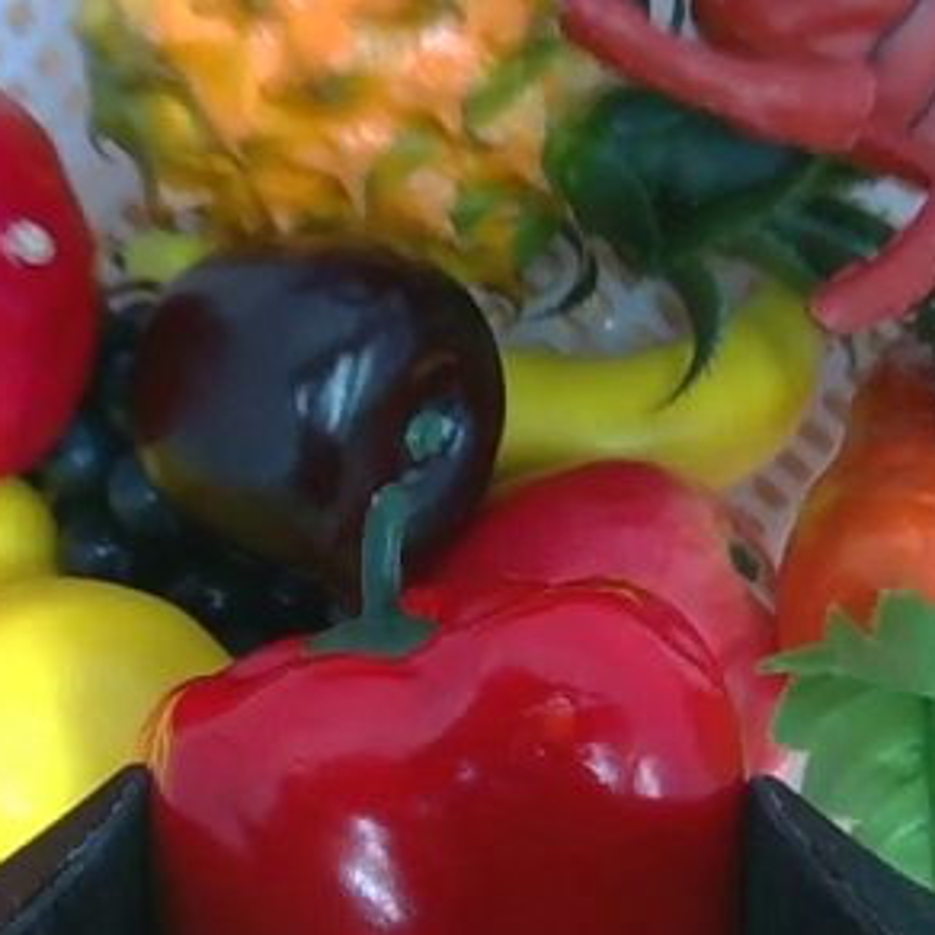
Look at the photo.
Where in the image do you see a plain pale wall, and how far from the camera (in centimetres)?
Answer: I can't see the plain pale wall here.
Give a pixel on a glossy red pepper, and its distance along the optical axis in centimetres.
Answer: <459, 930>, 12.6 centimeters
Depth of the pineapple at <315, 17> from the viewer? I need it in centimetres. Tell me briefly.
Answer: The pineapple at <315, 17> sits about 20.3 centimeters away.
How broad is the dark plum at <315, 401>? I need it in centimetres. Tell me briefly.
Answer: The dark plum at <315, 401>: about 6.4 centimeters.
